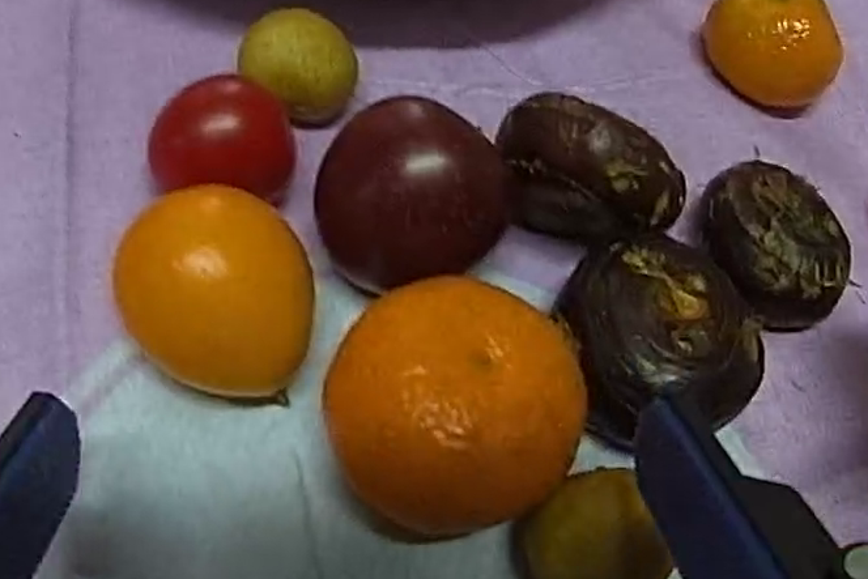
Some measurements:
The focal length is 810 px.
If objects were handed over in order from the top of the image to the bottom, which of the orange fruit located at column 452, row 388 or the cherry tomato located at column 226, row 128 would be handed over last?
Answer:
the orange fruit
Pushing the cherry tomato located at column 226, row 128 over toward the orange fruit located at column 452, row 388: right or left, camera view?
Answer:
right
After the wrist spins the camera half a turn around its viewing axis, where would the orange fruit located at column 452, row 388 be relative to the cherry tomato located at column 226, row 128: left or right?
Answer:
left
